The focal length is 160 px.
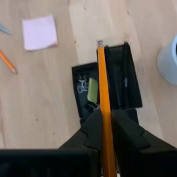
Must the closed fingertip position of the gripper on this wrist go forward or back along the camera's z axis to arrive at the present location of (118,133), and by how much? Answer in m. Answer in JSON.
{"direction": "back", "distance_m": 0.028}

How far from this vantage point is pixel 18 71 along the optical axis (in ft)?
1.18

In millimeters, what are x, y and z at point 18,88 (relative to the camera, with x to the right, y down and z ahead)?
(-154, 0, 354)

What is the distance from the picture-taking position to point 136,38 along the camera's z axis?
0.35 metres

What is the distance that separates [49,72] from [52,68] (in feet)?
0.04

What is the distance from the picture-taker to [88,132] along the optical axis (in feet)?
0.23

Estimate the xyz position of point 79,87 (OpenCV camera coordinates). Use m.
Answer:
(-0.019, -0.002, 0.330)

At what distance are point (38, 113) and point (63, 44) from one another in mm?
161

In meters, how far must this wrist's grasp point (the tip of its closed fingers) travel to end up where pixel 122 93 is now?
0.15

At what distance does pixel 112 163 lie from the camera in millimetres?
80

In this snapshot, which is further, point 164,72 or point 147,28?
point 147,28

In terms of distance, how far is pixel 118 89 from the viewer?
0.26 m

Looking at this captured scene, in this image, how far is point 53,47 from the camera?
0.36 m

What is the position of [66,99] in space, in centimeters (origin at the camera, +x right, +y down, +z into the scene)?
(-4.7, 2.4, 34.4)

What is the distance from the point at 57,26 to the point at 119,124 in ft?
1.12

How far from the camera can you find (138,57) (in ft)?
1.14

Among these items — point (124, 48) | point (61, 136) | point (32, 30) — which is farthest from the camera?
point (32, 30)

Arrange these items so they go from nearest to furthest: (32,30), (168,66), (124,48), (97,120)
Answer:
(97,120), (124,48), (168,66), (32,30)

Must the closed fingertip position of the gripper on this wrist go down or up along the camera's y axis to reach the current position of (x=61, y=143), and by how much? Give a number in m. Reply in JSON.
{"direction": "down", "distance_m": 0.097}

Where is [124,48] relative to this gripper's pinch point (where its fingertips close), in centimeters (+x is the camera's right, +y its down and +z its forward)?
(4.4, -8.1, 13.6)

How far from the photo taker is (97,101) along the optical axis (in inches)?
12.32

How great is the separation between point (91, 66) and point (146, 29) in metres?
0.15

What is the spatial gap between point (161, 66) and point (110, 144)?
0.29 m

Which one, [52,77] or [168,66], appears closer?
[168,66]

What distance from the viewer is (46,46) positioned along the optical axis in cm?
36.2

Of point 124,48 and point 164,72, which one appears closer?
point 124,48

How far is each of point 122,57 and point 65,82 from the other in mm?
145
